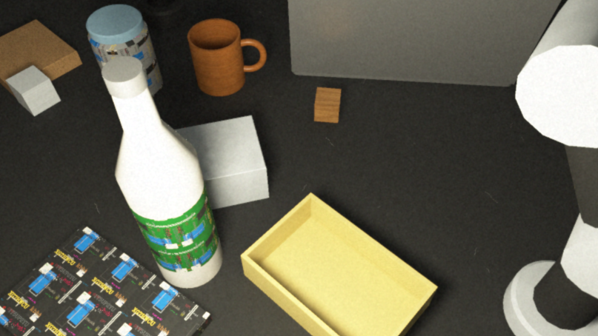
Query: the depth at the cube at (327, 104)?
Result: 0.737 metres
Query: From this vantage point, how far off is the mug at (223, 63)?
Result: 0.751 metres
Query: What distance is there between the cube at (327, 104) and the laptop at (419, 31)?
Result: 0.164 metres
Query: Compare the depth of the tray at (337, 281) and the laptop at (419, 31); which is closer to the camera?
Result: the tray
Query: What's the distance from my viewpoint to the spot at pixel (393, 35)?
Result: 0.730 metres
Query: camera to the spot at pixel (6, 307) distance pls
Result: 0.566 metres
